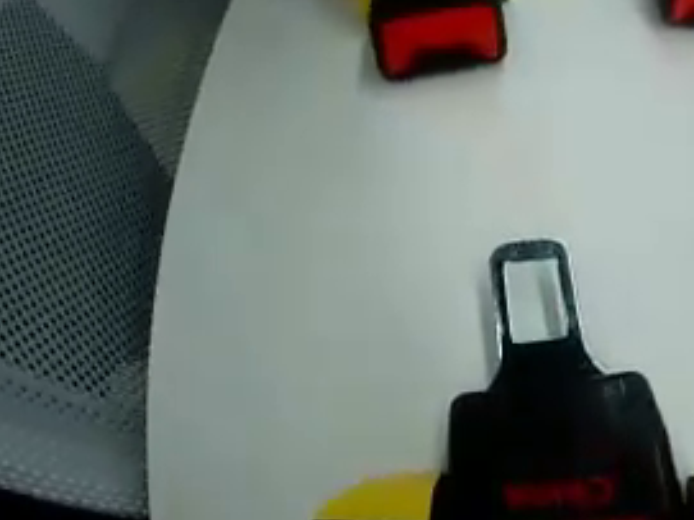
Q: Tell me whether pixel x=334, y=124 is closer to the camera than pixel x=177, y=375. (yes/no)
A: no
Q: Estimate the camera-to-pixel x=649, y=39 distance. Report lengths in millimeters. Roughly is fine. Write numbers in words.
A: one hundred ninety millimetres
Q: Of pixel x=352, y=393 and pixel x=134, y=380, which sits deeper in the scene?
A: pixel x=134, y=380
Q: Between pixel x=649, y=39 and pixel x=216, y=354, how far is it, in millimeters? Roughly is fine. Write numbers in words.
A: two hundred seven millimetres
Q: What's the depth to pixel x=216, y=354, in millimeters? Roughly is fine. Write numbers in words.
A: one hundred seventy-one millimetres
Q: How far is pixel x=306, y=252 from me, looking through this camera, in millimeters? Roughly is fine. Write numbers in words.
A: one hundred eighty millimetres
